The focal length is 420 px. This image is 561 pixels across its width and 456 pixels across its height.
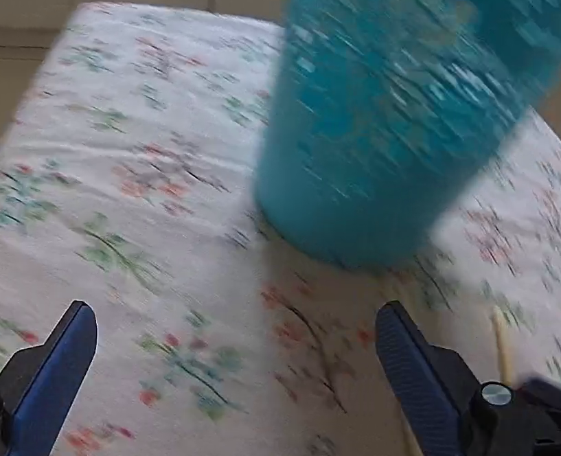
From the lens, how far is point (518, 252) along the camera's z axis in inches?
9.66

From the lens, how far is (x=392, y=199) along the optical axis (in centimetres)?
15.9

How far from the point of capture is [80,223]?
16.7cm

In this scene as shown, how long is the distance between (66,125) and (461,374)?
0.214 metres

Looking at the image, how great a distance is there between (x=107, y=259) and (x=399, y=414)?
0.134m

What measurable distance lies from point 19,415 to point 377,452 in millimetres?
126

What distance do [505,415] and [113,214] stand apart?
0.544 ft

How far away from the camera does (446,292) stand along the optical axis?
0.675 feet

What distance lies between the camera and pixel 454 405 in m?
0.076

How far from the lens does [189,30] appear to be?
12.28 inches

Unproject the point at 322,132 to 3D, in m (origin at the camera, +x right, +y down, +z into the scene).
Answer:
(0.016, -0.035, 0.153)

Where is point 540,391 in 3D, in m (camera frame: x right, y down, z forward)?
(0.119, 0.075, 0.155)

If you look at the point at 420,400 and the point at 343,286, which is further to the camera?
the point at 343,286

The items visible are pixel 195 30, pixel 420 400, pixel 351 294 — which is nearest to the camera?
pixel 420 400

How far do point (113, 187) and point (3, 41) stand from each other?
3.684ft

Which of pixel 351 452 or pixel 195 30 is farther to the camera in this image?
pixel 195 30

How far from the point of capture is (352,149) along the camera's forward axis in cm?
15.0

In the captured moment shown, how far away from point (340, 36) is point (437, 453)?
0.395 feet

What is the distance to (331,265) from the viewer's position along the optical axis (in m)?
0.197

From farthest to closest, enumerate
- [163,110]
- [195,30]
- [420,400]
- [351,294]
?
[195,30] > [163,110] > [351,294] > [420,400]

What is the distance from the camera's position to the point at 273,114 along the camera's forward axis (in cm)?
17.6

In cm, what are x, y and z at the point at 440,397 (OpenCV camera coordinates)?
(3.4, 3.5, 7.9)
